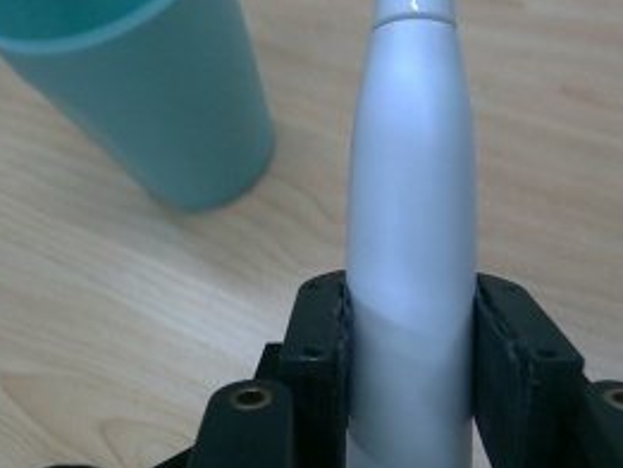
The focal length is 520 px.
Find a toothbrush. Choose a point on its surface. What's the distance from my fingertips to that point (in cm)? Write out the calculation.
Where the fingertips would meet: pixel (405, 311), depth: about 11.2 cm
Toothbrush: pixel (411, 251), depth: about 8.9 cm
Ahead = object depth - fingertip depth = 8.9 - 11.2 = -2.3 cm
Right of the fingertips: about -0.1 cm
Down from the fingertips: about -1.2 cm
Total distance = sqrt(ahead^2 + right^2 + down^2) = sqrt((-2.3)^2 + (-0.1)^2 + (-1.2)^2) = 2.6 cm
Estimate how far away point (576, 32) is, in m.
0.26
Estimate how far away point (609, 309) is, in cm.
19.8
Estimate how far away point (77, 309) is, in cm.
23.2
